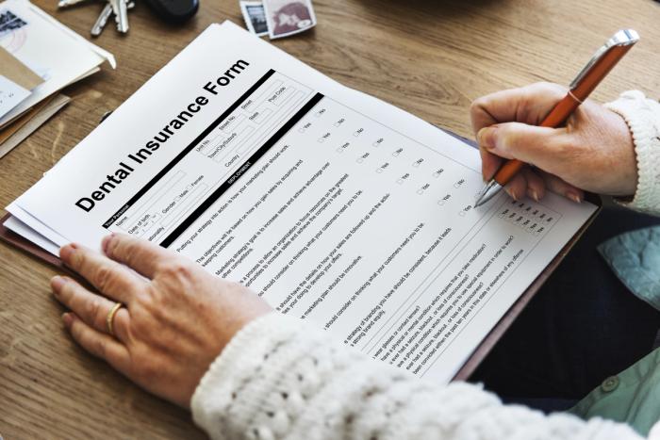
Of the orange pen at (569, 103) and the pen clip at (603, 50), name the bigger one.
Answer: Between the orange pen at (569, 103) and the pen clip at (603, 50), the one that would be longer end to end is the orange pen.
